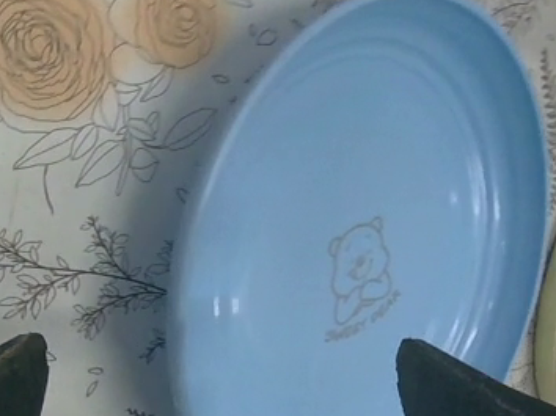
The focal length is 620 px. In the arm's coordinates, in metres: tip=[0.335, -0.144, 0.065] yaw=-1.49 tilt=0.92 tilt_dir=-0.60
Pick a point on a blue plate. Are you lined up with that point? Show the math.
Blue plate: at (369, 201)
Where the gripper would land if lowered straight down: (172, 332)
Gap right in the picture ≈ 0.101 m
Gap up in the picture ≈ 0.028 m
Picture right, in the arm's axes = (cos(yaw), sin(yaw)) = (cos(-1.49), sin(-1.49)) = (0.081, -0.997)
Picture up, in the arm's axes = (-sin(yaw), cos(yaw)) = (0.997, 0.081)
Move = gap right * picture right + gap up * picture up = 0.101 * (0.081, -0.997) + 0.028 * (0.997, 0.081) = (0.036, -0.098) m
Goal = tip + move = (0.335, -0.144) + (0.036, -0.098) = (0.371, -0.242) m
Distance to move = sqrt(0.036^2 + (-0.098)^2) = 0.104 m
Lined up (within 0.02 m)? 0.104 >= 0.02, so no
